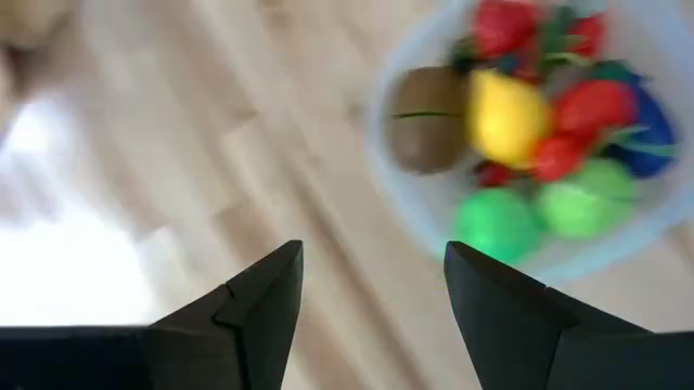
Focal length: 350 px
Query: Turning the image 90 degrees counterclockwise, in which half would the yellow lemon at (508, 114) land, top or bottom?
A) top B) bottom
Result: A)
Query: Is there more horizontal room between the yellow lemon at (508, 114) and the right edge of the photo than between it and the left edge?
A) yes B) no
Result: B)
